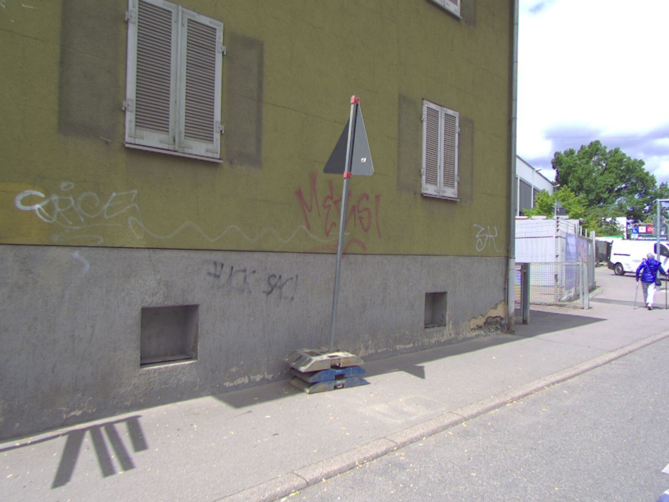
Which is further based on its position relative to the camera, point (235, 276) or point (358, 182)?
point (358, 182)

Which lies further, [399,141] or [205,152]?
[399,141]

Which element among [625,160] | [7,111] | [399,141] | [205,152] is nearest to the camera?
[7,111]

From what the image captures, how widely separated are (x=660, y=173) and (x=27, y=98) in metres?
88.7

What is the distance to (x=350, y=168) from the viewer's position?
5.36m

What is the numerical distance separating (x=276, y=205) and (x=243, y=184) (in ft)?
1.52

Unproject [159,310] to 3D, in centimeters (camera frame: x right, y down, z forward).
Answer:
(-168, 55, 462)

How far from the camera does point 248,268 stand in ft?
16.5

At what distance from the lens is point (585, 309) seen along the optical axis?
13.1 metres

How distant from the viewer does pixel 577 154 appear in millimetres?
78061

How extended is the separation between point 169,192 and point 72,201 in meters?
0.86

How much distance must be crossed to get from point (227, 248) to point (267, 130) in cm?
130

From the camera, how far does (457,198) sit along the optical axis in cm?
794

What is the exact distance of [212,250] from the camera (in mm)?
4736

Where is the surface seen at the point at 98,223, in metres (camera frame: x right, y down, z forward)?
(-1.94, -0.22, 3.92)

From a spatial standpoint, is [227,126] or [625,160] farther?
[625,160]

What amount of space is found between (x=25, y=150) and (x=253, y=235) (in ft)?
7.34

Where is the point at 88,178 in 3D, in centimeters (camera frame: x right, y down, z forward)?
(-200, -56, 387)

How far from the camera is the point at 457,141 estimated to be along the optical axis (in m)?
7.98

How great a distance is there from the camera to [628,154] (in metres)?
75.9

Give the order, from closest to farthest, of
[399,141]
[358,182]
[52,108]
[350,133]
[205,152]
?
[52,108], [205,152], [350,133], [358,182], [399,141]

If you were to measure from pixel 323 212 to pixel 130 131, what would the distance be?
2433mm

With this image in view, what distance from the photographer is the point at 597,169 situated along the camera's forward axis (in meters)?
77.3
